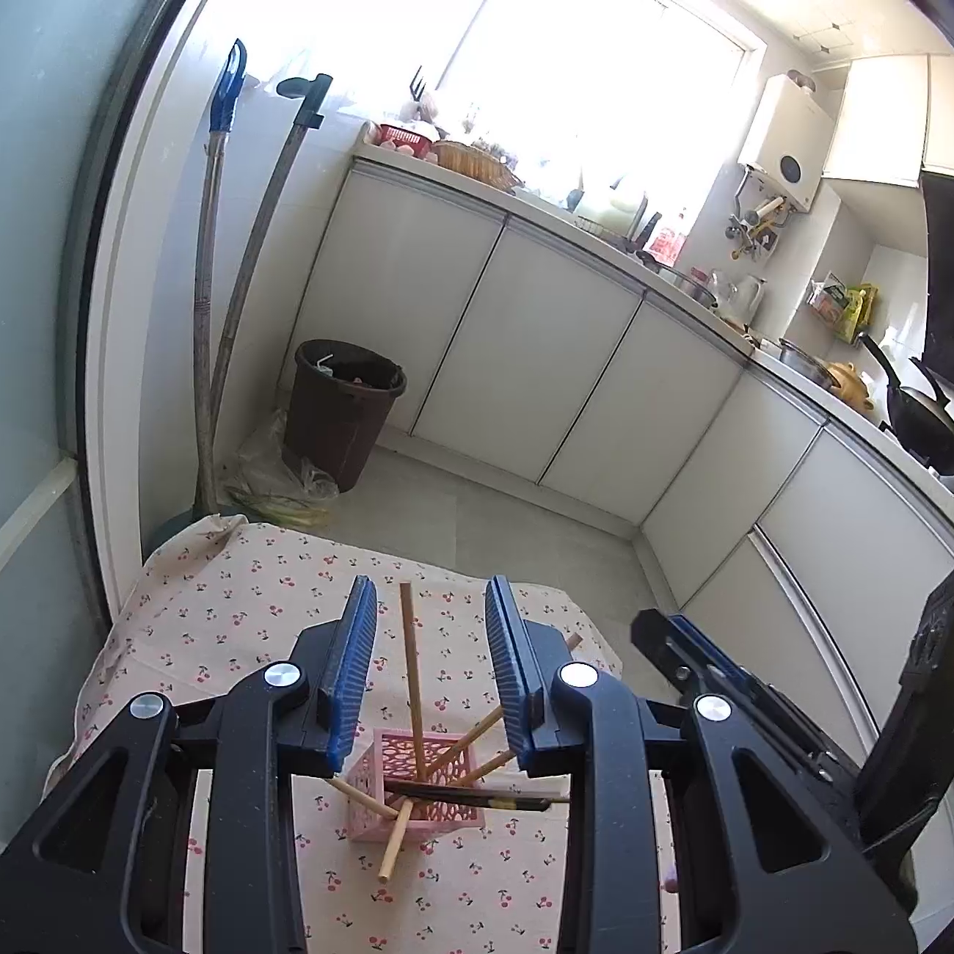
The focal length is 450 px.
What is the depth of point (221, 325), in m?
0.668
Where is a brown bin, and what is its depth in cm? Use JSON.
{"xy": [337, 415], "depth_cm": 92.5}
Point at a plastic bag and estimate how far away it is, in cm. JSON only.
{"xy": [256, 478], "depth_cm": 93.3}
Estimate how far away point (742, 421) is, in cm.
104.6
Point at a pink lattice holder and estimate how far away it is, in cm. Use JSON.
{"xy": [390, 753], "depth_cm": 29.3}
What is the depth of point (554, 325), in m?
1.073
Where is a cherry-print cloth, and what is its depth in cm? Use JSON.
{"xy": [223, 601], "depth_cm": 42.7}
